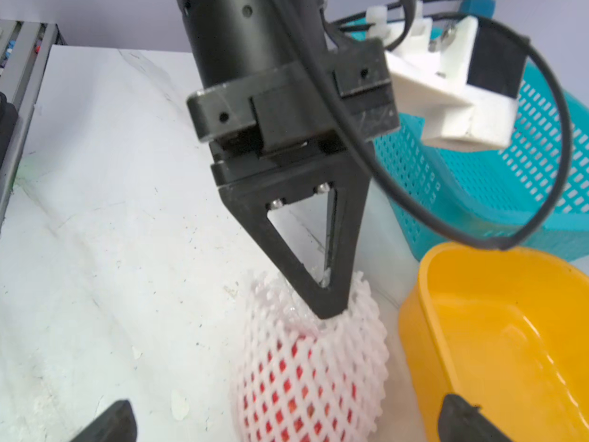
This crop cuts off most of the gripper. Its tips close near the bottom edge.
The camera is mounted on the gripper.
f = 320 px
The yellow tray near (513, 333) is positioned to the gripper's right.
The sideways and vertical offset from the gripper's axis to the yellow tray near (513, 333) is 8.1 inches to the right and 4.5 inches down.
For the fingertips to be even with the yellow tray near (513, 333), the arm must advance 6.2 inches.
